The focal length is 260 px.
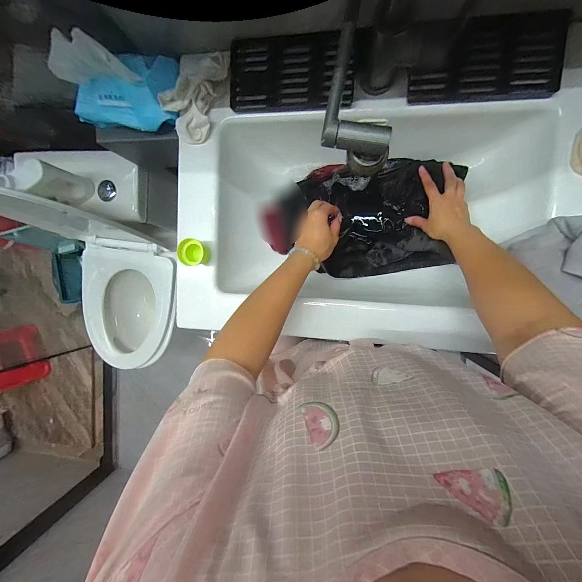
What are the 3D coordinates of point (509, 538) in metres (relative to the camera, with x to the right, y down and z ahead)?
(0.115, 0.130, 0.137)

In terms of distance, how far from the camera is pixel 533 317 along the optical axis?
272 mm

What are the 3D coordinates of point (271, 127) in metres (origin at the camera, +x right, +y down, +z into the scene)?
(-0.040, -0.332, 0.529)

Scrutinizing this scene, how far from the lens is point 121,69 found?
402 mm

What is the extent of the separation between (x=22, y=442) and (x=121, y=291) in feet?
3.979

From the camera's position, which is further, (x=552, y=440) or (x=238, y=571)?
(x=552, y=440)

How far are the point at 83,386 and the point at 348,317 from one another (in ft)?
5.632

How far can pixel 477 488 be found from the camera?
0.511 feet

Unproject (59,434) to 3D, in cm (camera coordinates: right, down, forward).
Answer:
(-136.3, 84.3, 153.5)

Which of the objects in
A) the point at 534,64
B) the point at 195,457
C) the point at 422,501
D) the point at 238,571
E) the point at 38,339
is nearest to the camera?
the point at 238,571

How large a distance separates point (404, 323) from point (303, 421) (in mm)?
296

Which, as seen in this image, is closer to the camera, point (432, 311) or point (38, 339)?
point (432, 311)

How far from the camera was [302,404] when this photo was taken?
0.742 feet

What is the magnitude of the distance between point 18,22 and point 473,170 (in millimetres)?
1041

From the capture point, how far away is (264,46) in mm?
427

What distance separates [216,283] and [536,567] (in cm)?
47.4

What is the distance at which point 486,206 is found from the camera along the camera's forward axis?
19.31 inches

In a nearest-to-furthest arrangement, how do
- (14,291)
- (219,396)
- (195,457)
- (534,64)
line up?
1. (195,457)
2. (219,396)
3. (534,64)
4. (14,291)

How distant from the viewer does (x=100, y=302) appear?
1.015 meters

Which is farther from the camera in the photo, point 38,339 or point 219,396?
point 38,339

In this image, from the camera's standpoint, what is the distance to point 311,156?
0.562m

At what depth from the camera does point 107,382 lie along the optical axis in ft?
4.689

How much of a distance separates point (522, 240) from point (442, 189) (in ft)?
0.499
